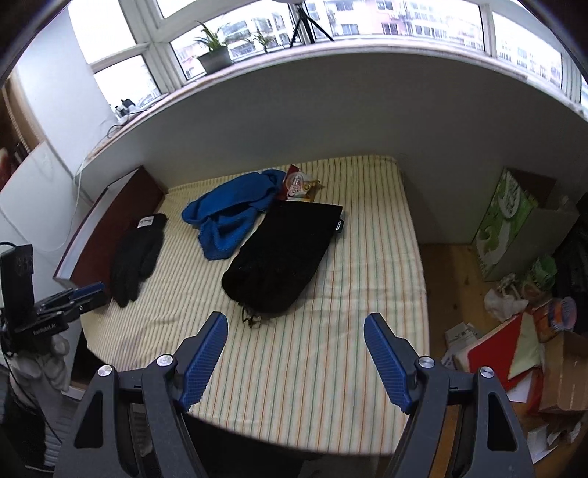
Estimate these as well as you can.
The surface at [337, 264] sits 9.8 inches from the camera.
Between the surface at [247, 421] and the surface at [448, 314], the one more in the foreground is the surface at [247, 421].
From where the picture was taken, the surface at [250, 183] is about 13.3 inches away.
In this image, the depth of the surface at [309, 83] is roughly 10.1 inches.
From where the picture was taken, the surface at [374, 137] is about 12.3 inches away.
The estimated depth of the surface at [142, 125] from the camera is 12.8 inches.
